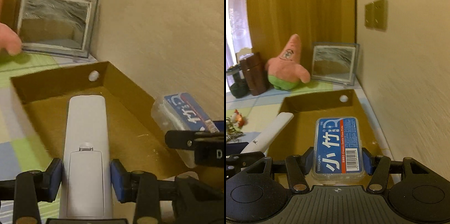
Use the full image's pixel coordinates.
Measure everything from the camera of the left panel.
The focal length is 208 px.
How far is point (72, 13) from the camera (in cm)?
49.6
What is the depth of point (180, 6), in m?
0.314
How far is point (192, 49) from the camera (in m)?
0.321
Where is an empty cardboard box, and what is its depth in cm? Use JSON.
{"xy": [62, 84], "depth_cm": 39.9}
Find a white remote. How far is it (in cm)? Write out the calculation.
Pixel: (86, 136)
Edge pixels: (63, 157), (109, 157)
Size in the image = 109 − 63 = 46 px
True size ≈ 3.6 cm
Distance = focal length × true size / size in the image = 208 × 3.6 / 46 = 16.3 cm
